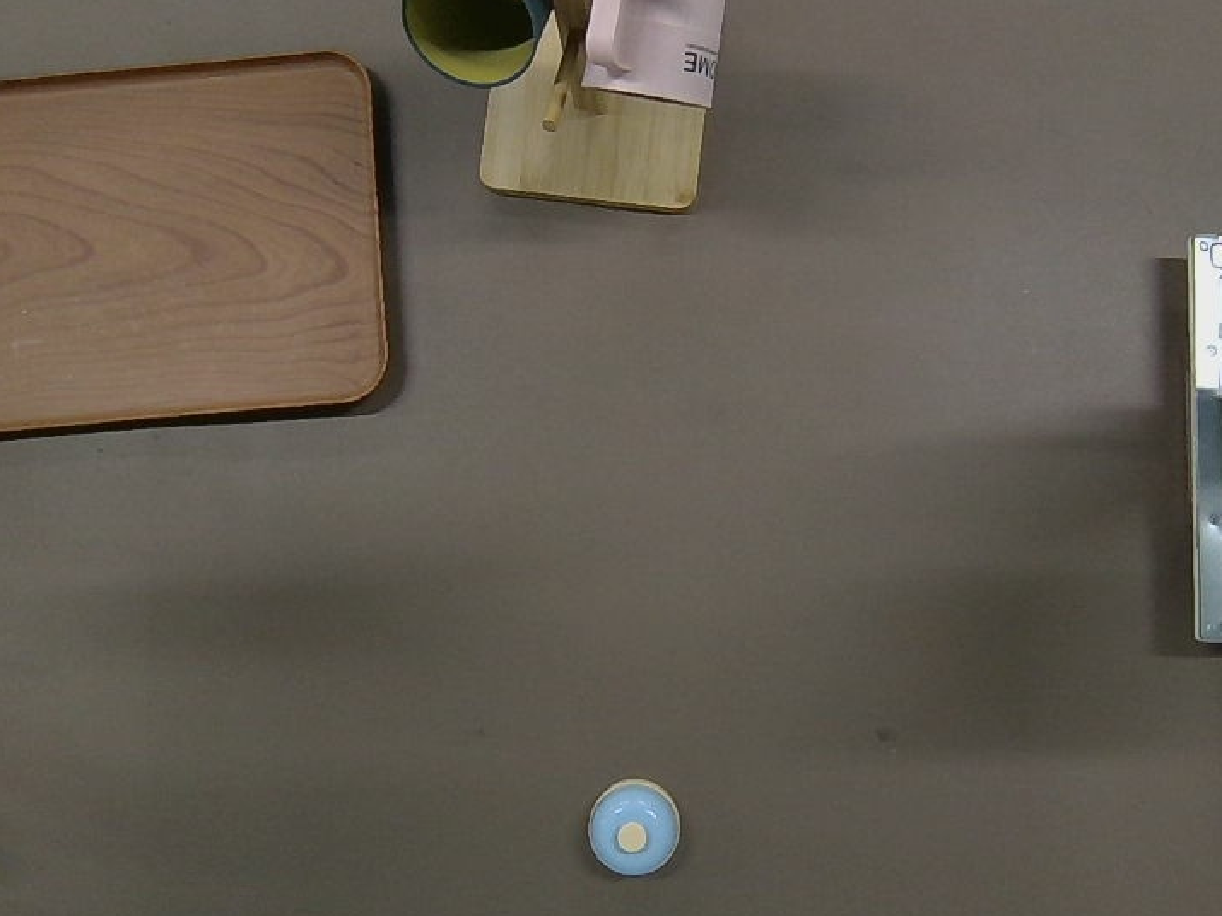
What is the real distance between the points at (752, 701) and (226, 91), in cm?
59.9
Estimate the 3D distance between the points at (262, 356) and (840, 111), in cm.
46.6
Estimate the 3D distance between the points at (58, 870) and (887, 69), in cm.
83.5
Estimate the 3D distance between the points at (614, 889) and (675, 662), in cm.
16.5
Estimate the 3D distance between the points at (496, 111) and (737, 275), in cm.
21.8
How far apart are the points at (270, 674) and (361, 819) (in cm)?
12.3
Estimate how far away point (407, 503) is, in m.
0.848
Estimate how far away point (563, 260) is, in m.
0.870
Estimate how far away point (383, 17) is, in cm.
88.1
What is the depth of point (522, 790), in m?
0.835
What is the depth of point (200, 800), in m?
0.825
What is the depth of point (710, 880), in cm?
82.9
